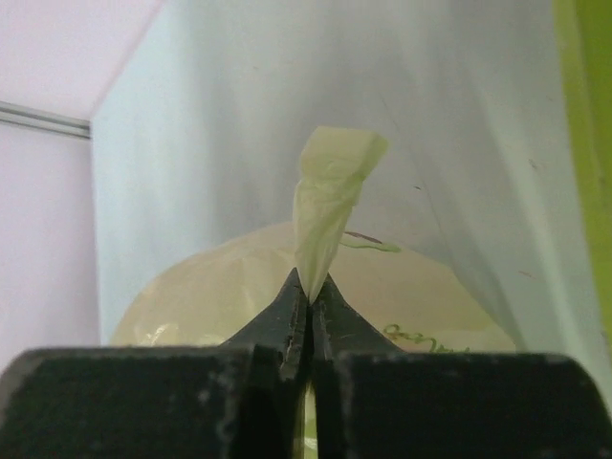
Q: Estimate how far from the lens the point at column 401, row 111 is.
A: 30.3cm.
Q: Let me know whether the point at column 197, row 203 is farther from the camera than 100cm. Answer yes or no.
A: No.
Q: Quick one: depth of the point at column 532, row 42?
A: 24.0cm.
